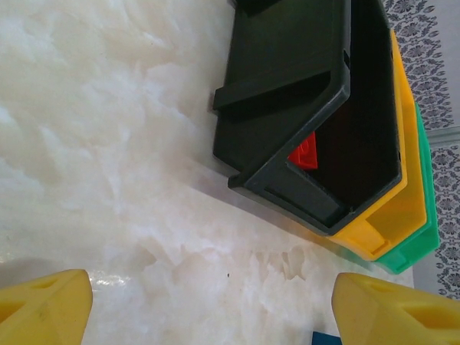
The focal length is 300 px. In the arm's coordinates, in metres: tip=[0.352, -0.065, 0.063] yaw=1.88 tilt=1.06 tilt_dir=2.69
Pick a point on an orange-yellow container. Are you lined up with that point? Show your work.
Orange-yellow container: at (397, 214)
Spot straight below the gripper: (118, 275)
Gap right in the image: about 0.276 m
Gap up in the image: about 0.044 m
Image right, in the arm's axes = (cos(yaw), sin(yaw)) = (cos(1.88), sin(1.88)) = (-0.304, 0.953)
Image up, in the arm's axes = (-sin(yaw), cos(yaw)) = (-0.953, -0.304)
Move = gap right * image right + gap up * image up = 0.276 * (-0.304, 0.953) + 0.044 * (-0.953, -0.304) = (-0.126, 0.250) m
New position = tip + move = (0.352, -0.065) + (-0.126, 0.250) = (0.226, 0.185) m
Distance to move = sqrt((-0.126)^2 + 0.250^2) = 0.280 m
Lined up (within 0.02 m)? 0.280 >= 0.02, so no
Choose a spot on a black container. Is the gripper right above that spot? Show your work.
Black container: at (310, 67)
Spot straight below the gripper: (118, 275)
Gap right in the image: about 0.049 m
Gap up in the image: about 0.094 m
Image right, in the arm's axes = (cos(yaw), sin(yaw)) = (cos(1.88), sin(1.88)) = (-0.304, 0.953)
Image up, in the arm's axes = (-sin(yaw), cos(yaw)) = (-0.953, -0.304)
Move = gap right * image right + gap up * image up = 0.049 * (-0.304, 0.953) + 0.094 * (-0.953, -0.304) = (-0.104, 0.018) m
New position = tip + move = (0.352, -0.065) + (-0.104, 0.018) = (0.248, -0.047) m
Distance to move = sqrt((-0.104)^2 + 0.018^2) = 0.106 m
Lined up (within 0.02 m)? 0.106 >= 0.02, so no
